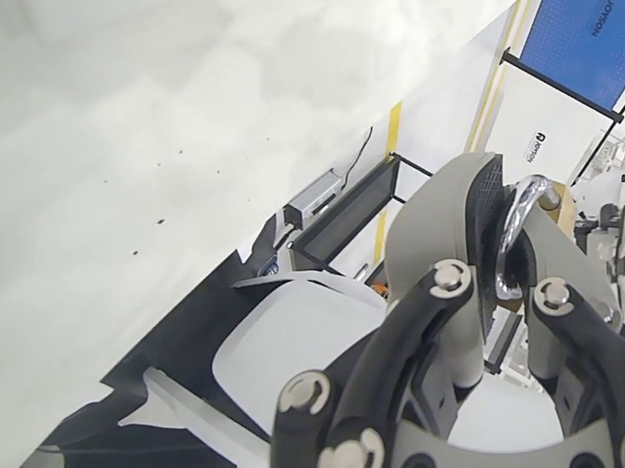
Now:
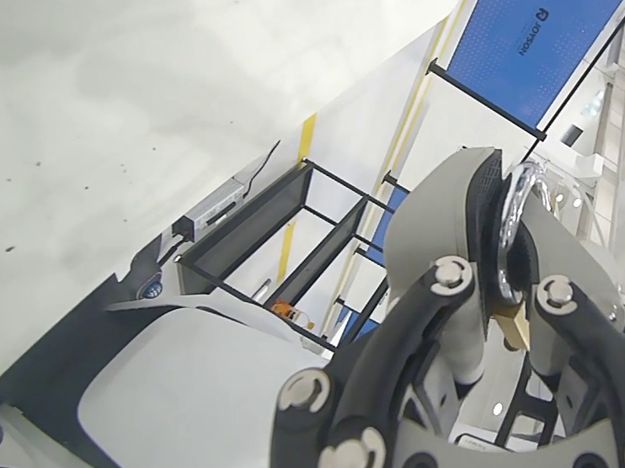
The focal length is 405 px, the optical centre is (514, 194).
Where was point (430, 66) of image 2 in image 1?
[503, 56]
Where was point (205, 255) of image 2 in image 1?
[313, 242]
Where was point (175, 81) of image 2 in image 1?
[281, 80]
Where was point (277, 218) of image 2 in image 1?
[371, 207]
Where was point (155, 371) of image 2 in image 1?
[275, 332]
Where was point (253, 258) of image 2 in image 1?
[352, 244]
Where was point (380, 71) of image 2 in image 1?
[456, 65]
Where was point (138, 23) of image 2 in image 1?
[250, 33]
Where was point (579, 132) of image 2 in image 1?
out of view
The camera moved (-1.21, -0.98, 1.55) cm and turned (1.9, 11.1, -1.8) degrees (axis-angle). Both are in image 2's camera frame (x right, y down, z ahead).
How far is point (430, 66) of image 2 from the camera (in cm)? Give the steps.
In image 1: (503, 56)
Lens distortion: small
Corrected for the turn = (503, 56) rotated by (-1.9, -11.1, 1.8) degrees = (428, 66)
Parallax in x = 428 - 430 = -2 px, too small to triangulate
Estimated depth ≈ 343.2 cm
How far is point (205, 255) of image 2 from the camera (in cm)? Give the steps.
In image 1: (313, 242)
Lens distortion: too large to triangulate
Estimated depth ≈ 162.5 cm
